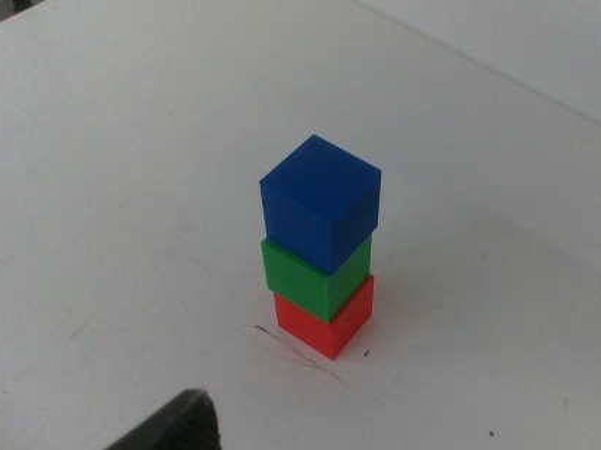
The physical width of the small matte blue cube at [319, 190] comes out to 2.8 inches.
